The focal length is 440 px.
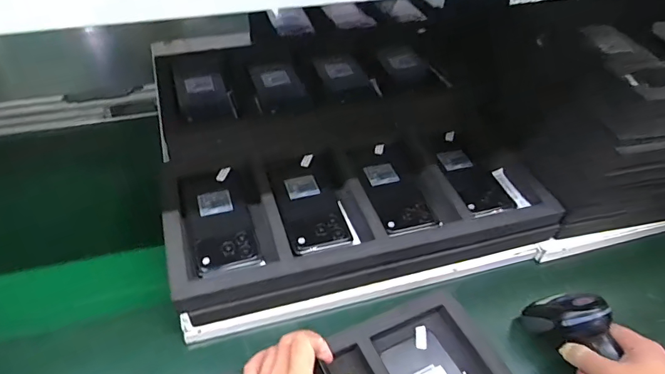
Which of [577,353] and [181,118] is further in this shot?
[181,118]

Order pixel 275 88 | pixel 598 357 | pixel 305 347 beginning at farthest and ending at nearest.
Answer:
pixel 275 88, pixel 598 357, pixel 305 347

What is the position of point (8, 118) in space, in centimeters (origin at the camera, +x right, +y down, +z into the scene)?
(-56.4, -11.9, 72.6)

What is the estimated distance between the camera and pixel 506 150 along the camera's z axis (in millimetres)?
628

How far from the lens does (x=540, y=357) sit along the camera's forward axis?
499mm

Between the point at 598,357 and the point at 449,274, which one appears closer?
the point at 598,357

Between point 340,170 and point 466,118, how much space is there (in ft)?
0.750

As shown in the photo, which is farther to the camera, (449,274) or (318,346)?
(449,274)

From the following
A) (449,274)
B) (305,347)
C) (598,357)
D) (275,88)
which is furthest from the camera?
(275,88)

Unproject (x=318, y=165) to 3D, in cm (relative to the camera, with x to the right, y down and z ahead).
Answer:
(-2.1, -2.9, 59.8)

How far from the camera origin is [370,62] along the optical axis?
2.311ft

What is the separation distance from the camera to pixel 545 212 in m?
0.538

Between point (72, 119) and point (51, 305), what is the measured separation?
0.376 meters

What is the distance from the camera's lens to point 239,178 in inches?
22.43

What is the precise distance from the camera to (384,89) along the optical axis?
0.674 meters

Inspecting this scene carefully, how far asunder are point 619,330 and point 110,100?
2.677 feet

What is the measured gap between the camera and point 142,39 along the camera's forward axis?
87.2cm

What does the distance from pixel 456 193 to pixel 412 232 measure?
79 mm

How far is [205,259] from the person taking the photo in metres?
0.472

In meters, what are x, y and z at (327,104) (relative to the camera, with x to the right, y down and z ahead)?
(-0.009, -0.121, 0.654)

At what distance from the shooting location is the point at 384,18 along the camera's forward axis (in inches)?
32.57

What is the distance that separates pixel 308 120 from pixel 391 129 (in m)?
0.122

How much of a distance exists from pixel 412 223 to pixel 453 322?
123mm
